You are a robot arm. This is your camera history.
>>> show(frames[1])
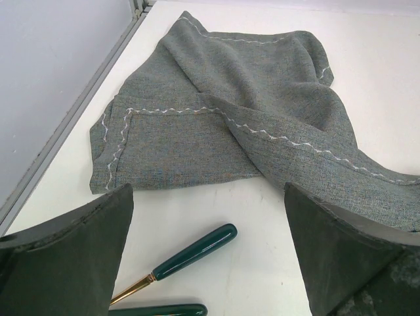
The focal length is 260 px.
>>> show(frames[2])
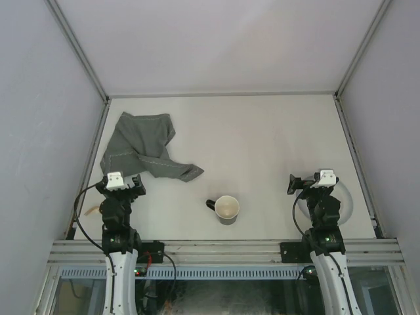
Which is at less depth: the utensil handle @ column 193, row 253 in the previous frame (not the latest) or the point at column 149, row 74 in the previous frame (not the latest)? The utensil handle @ column 193, row 253 in the previous frame (not the latest)
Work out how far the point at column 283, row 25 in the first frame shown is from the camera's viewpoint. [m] 0.473 m
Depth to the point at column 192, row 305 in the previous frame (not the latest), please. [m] 0.204 m
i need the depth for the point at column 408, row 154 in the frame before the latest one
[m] 0.296 m
